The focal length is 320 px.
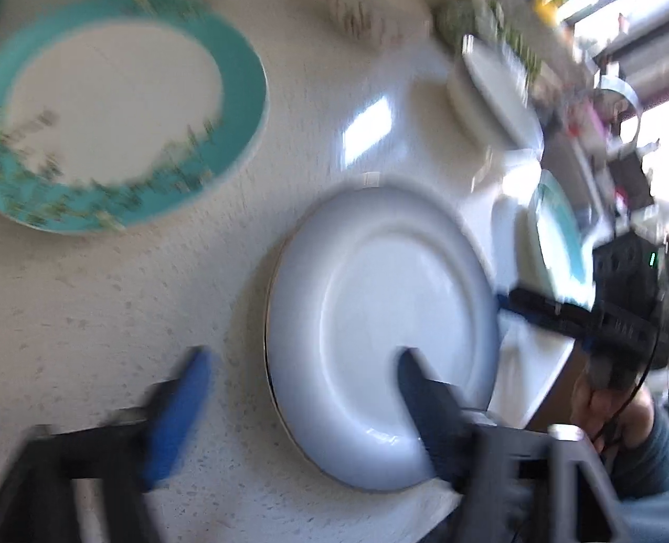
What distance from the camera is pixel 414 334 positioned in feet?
0.852

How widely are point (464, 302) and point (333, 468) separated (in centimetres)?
19.9

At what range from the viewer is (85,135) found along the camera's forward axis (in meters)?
0.157

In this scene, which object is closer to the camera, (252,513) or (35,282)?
(35,282)

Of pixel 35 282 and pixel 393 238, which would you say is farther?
pixel 393 238

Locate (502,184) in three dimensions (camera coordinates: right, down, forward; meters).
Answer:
(0.272, -0.138, 0.461)

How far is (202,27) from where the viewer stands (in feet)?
0.692

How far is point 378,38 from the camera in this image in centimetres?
31.5

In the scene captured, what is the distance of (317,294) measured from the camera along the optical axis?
0.207 metres

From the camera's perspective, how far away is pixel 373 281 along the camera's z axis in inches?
9.50

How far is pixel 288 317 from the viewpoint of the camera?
0.192 metres

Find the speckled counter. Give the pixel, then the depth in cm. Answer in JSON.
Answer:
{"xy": [49, 300], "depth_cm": 13.0}

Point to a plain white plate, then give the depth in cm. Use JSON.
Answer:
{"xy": [380, 337], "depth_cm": 23.7}

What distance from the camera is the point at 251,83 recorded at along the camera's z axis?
0.209 m

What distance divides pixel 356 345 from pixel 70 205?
0.207m

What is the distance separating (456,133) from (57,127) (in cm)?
46.0

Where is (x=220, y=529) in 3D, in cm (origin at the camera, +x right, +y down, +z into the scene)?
(-6.8, 16.5, 14.9)

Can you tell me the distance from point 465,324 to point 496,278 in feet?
0.390

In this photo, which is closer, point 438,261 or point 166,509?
point 166,509

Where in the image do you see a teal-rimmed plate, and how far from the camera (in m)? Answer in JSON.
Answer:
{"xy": [113, 111], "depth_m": 0.170}
